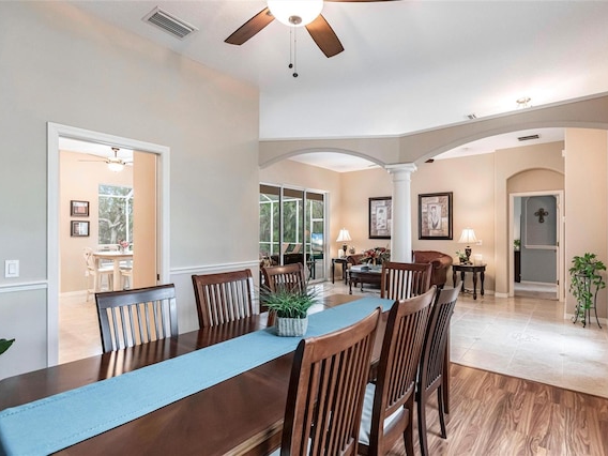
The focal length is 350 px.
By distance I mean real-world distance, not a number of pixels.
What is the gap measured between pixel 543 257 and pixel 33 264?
10.1 metres

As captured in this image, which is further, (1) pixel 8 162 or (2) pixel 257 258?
(2) pixel 257 258

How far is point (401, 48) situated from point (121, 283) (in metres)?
6.19

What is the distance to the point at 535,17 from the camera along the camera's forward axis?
263 cm

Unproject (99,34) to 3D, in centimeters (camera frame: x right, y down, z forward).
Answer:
(-163, -154, 280)

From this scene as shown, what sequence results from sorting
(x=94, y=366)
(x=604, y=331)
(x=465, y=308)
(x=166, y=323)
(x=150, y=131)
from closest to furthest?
(x=94, y=366) < (x=166, y=323) < (x=150, y=131) < (x=604, y=331) < (x=465, y=308)

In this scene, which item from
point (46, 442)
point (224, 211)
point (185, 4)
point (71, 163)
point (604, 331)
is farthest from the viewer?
point (71, 163)

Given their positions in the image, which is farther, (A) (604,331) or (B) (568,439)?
(A) (604,331)

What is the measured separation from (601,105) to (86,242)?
853 cm

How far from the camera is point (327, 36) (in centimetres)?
235

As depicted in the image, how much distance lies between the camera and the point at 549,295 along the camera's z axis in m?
7.08

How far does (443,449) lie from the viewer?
2.18 m

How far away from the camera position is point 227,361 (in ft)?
5.08

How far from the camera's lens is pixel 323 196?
9241 mm

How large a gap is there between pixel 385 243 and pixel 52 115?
7.41 metres

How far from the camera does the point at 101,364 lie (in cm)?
153

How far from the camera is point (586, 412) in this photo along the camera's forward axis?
8.49 feet

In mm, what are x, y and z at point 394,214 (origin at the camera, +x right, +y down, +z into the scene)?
(1141, -169, 4366)

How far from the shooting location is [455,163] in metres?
7.55

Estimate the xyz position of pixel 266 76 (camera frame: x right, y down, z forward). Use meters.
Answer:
(-0.41, -1.64, 3.78)

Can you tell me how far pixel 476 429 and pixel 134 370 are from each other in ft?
7.42

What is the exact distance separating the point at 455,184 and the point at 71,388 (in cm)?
767

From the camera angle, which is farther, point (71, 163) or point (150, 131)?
point (71, 163)
